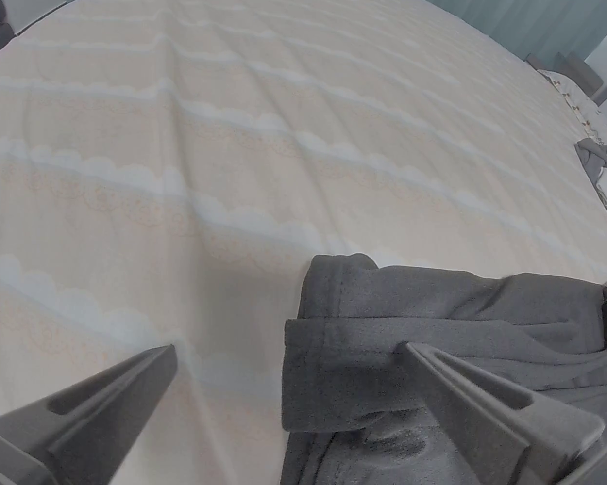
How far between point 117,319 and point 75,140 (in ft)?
0.422

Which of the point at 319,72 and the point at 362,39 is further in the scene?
the point at 362,39

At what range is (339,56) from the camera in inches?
9.35

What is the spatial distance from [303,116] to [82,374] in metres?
0.210

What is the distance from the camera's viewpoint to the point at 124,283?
4.07 inches

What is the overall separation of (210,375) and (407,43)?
1.590ft

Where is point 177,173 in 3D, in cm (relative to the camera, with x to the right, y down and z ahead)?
(-7.1, -3.9, 12.9)

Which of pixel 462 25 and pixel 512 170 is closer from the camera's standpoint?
pixel 512 170

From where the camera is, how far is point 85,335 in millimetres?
88

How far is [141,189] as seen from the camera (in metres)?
0.123

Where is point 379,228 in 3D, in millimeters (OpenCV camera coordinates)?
(48, -8, 156)

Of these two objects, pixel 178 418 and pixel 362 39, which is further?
pixel 362 39

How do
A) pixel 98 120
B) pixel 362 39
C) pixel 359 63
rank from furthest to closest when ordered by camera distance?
pixel 362 39 > pixel 359 63 > pixel 98 120

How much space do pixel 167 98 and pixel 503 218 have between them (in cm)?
30.0

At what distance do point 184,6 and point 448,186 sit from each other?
386 millimetres

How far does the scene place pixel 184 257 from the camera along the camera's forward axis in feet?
0.379

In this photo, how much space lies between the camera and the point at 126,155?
0.423ft

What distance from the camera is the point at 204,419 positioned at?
91 mm

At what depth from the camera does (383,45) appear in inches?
11.30

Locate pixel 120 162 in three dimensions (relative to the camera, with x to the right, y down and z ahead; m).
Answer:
(-0.112, -0.048, 0.126)

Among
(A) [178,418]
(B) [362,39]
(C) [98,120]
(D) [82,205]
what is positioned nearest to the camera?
(A) [178,418]

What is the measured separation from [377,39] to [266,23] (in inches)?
6.45

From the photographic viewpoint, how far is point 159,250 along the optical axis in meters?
0.114
